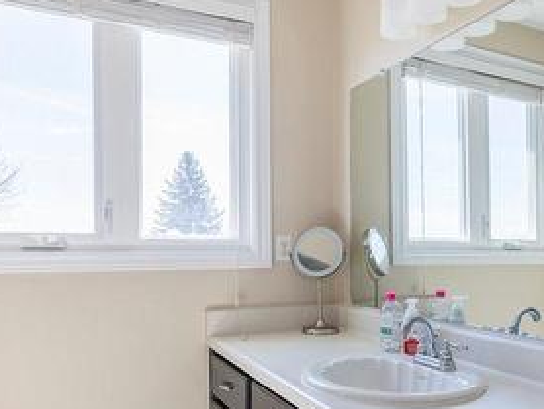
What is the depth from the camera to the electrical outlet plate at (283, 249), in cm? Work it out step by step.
Edge pixels: (283, 234), (283, 262)
Physical span across the line of sight ≈ 11.8 cm
Apparent span = 262 - 234 = 28 px
Focal length ≈ 540 px
Depth = focal length × physical span / apparent span = 540 × 11.8 / 28 = 227.6 cm
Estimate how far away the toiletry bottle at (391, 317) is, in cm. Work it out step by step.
Edge pixels: (390, 290), (390, 352)
Physical span across the line of sight ≈ 20.9 cm
Apparent span = 352 - 290 = 62 px
Depth = focal length × physical span / apparent span = 540 × 20.9 / 62 = 182.0 cm
